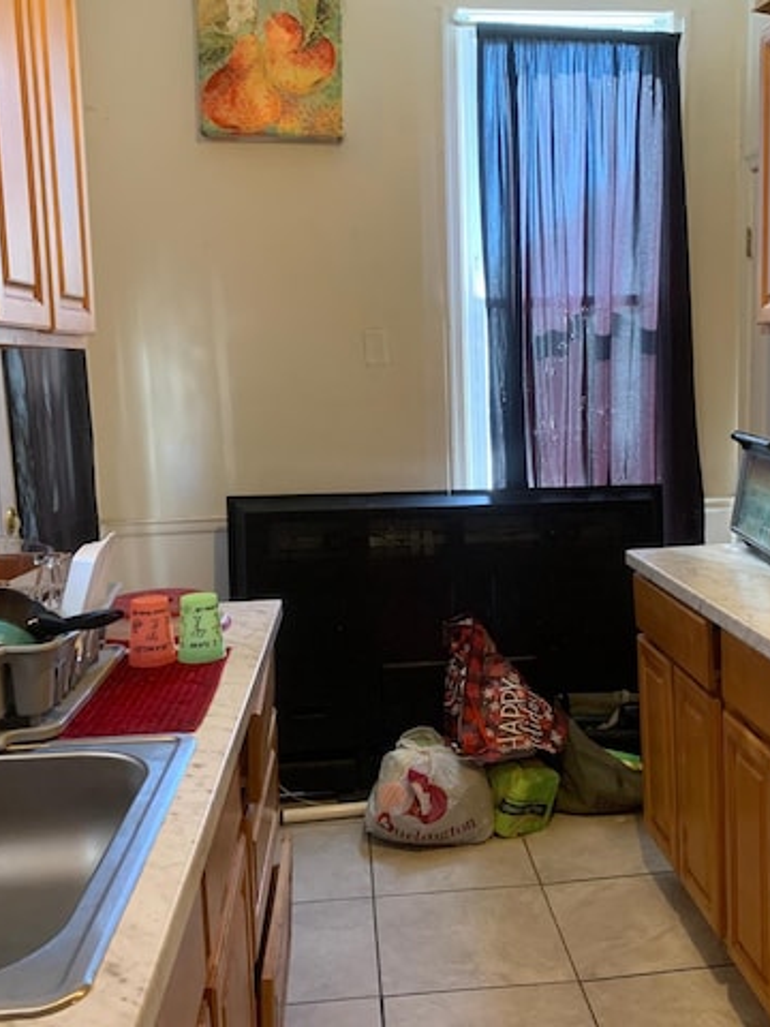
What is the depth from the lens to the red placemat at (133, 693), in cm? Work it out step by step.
Opposite edges: (60, 736), (226, 659)
Physical size parallel to the image plane ≈ 27.1 cm
Size in pixels = sqrt((226 - 60)^2 + (736 - 659)^2) = 183 px
Focal length ≈ 1090 px
Distance from the camera = focal length * physical size / size in pixels = 1090 * 27.1 / 183 = 161.4 cm
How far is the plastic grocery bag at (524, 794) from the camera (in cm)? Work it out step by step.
Opposite edges: (524, 759), (524, 836)
Physical size parallel to the image plane ≈ 21.7 cm
Size in pixels = 836 - 759 = 77 px
Distance from the camera = focal length * physical size / size in pixels = 1090 * 21.7 / 77 = 307.2 cm
